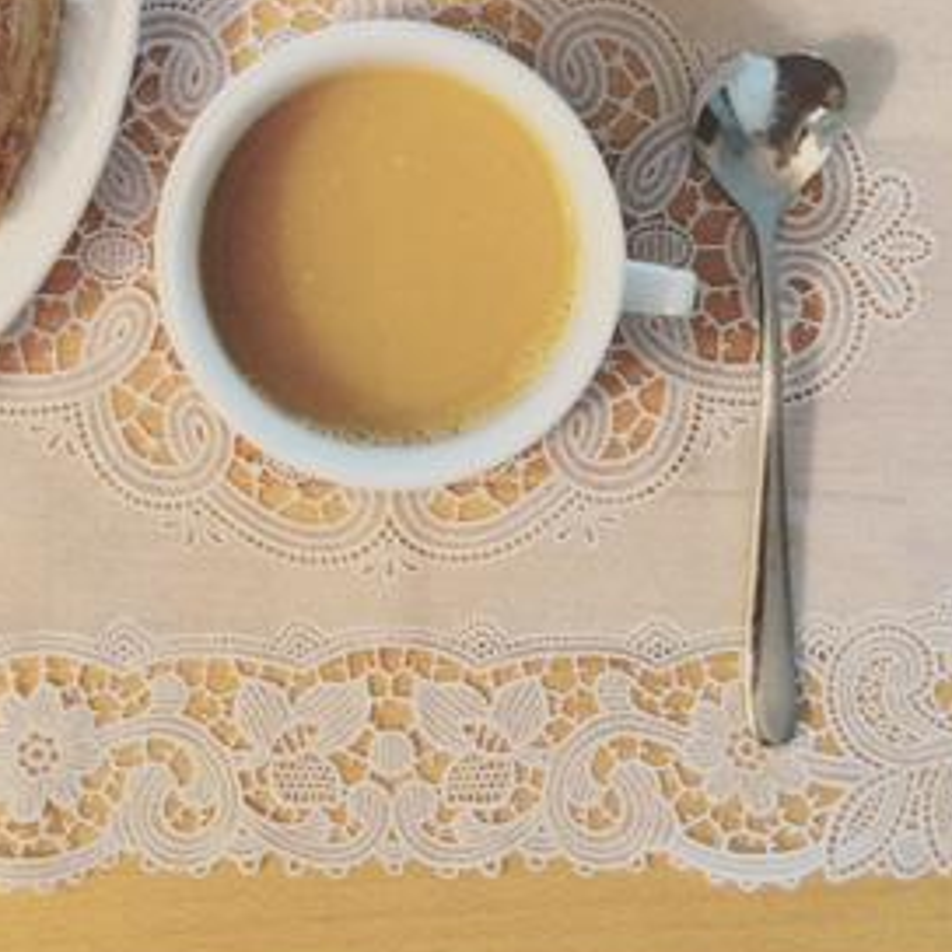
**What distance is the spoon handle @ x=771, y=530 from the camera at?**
About 53 cm from the camera.

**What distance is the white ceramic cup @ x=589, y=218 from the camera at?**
About 51 cm from the camera.

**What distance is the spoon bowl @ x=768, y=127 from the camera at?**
About 53 cm from the camera.

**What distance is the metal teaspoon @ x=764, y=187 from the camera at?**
About 53 cm from the camera.

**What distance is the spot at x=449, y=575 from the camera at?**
About 54 cm from the camera.

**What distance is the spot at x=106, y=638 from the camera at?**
About 54 cm from the camera.

